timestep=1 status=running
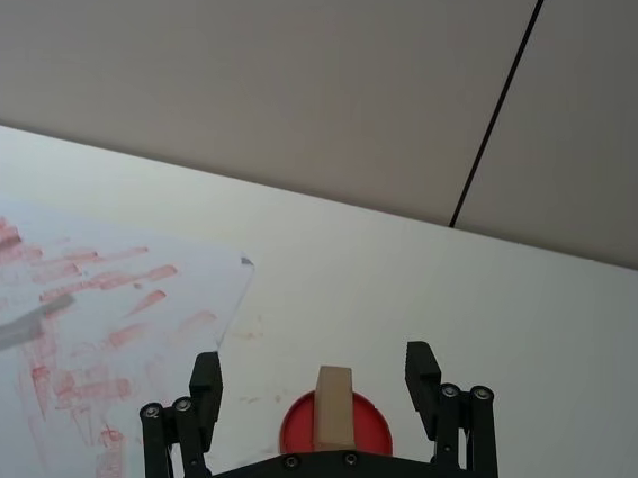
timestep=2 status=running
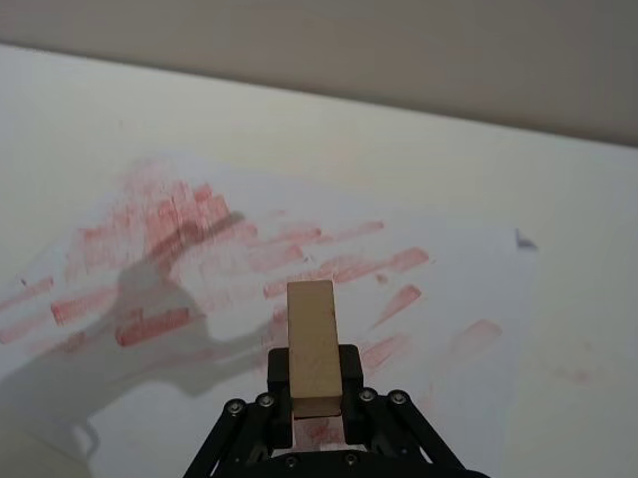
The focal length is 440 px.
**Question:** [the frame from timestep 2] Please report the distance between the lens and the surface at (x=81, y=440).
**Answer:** Roughly 8.2 inches from the viewpoint.

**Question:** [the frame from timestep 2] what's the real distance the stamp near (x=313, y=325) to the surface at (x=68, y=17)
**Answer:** Estimated: 17.3 inches.

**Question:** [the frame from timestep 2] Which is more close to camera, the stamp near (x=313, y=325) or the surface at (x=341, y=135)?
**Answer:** The stamp near (x=313, y=325).

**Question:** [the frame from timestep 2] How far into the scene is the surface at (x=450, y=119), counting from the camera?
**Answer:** It's 13.2 inches away.

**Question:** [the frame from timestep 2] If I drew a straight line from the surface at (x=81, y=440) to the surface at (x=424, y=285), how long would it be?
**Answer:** That's roughly 7.6 inches.

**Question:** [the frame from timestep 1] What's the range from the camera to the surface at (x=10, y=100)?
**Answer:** I'd say 17.5 inches.

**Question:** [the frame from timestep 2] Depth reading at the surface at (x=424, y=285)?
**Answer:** About 9.8 inches from the camera.

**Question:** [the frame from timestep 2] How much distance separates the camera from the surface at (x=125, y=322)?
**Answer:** The surface at (x=125, y=322) sits about 9.9 inches away.

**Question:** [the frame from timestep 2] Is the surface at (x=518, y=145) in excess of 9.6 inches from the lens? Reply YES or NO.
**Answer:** YES.

